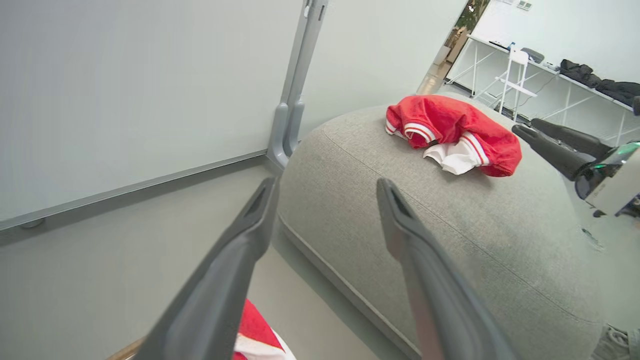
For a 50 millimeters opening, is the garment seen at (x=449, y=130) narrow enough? No.
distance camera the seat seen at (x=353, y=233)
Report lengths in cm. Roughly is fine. In camera coordinates, the seat seen at (x=353, y=233) has a depth of 41 centimeters.
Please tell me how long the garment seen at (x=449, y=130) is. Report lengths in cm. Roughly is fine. The estimated length of the garment seen at (x=449, y=130) is 22 centimeters.
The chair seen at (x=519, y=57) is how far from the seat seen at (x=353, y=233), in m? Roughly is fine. The estimated distance from the chair seen at (x=519, y=57) to the seat seen at (x=353, y=233) is 3.32 meters.
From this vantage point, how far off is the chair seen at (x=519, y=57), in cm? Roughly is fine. The distance from the camera to the chair seen at (x=519, y=57) is 258 centimeters.
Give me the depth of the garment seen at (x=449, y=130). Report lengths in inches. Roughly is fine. Relative to the camera, the garment seen at (x=449, y=130) sits at a depth of 16 inches.
